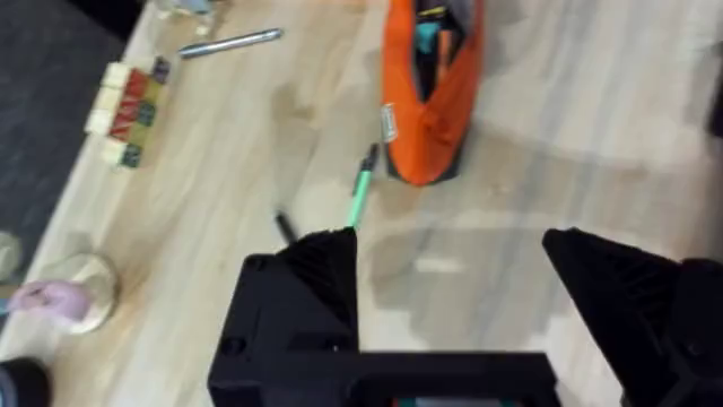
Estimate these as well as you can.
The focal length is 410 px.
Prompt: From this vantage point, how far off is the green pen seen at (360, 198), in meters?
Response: 0.462m

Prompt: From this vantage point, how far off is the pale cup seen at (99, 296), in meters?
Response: 0.505m

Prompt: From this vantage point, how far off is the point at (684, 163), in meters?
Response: 0.406m

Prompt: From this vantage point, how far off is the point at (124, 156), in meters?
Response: 0.517m

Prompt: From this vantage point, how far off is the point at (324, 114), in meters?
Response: 0.495m

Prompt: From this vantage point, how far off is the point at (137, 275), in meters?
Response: 0.512m

